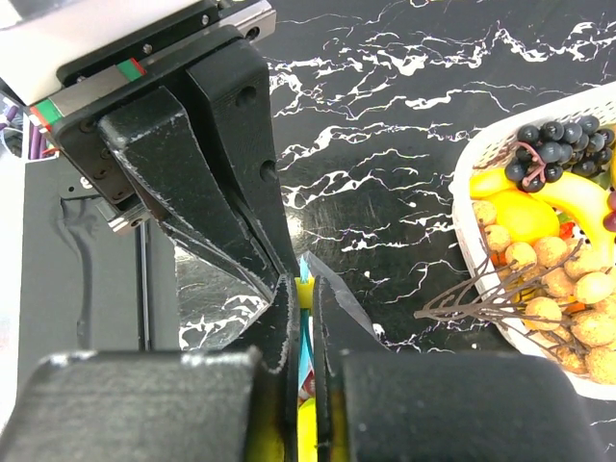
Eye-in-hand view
Give me the range from the camera to the spot at x=41, y=414. Report lengths in inches.
1.2 inches.

Estimate the camera's range to the spot at x=374, y=69. Report lengths in inches.
17.4 inches.

Which of the spot at x=455, y=252 and the spot at x=485, y=243 is at the front, depth-wise?
The spot at x=485, y=243.

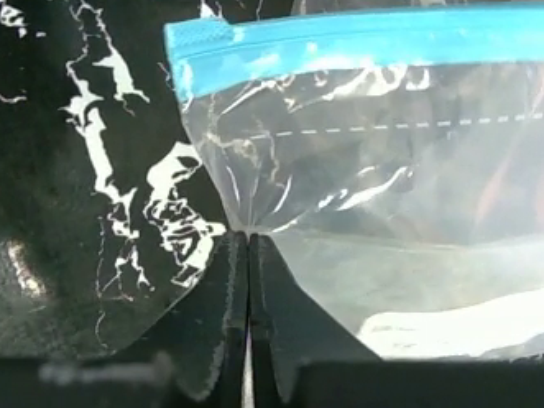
Give me the range from the camera to the spot at x=336, y=402. Report lengths in inches.
1.3 inches.

Estimate the camera's range to the spot at x=25, y=112. Report lengths in inches.
7.8 inches.

Which of the spot at x=25, y=321 and the spot at x=152, y=349 is at the front, depth-wise?
The spot at x=152, y=349.

